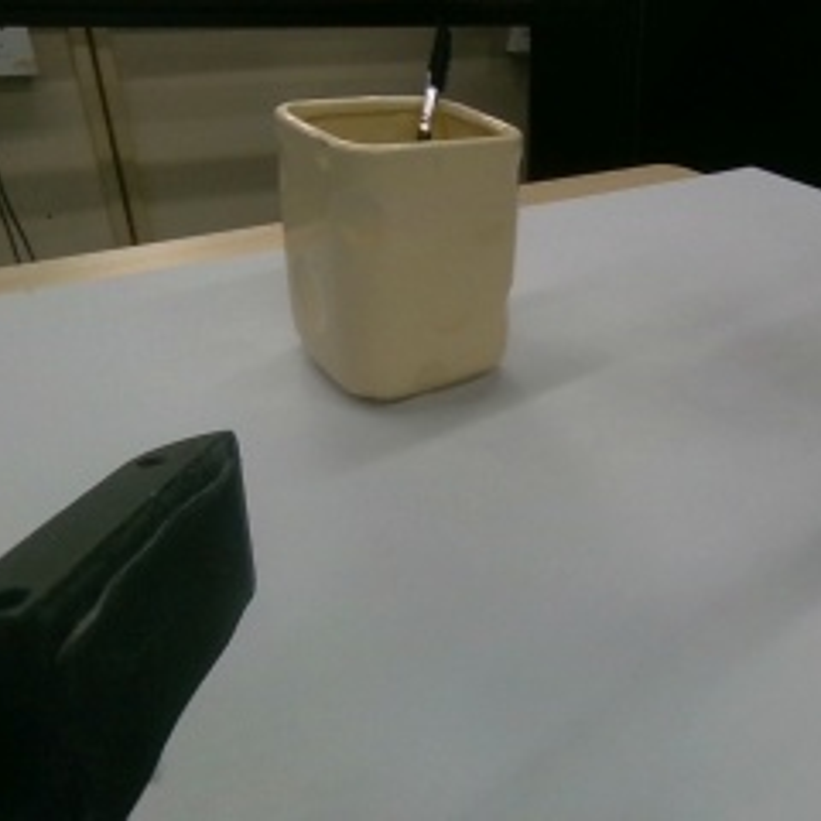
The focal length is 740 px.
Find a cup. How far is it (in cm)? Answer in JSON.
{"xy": [401, 206], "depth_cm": 26.6}
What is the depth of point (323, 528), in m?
0.252
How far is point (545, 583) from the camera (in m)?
0.238
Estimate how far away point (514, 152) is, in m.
0.288
